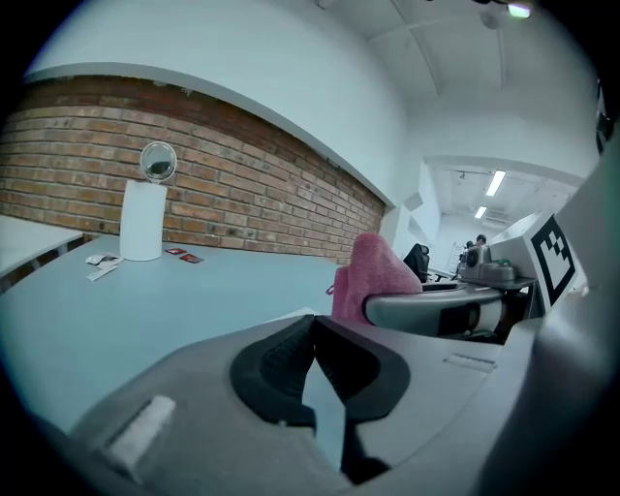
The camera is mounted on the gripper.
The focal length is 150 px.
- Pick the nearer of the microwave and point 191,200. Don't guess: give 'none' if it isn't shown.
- none
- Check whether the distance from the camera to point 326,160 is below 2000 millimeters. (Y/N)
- Y
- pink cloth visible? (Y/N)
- Y
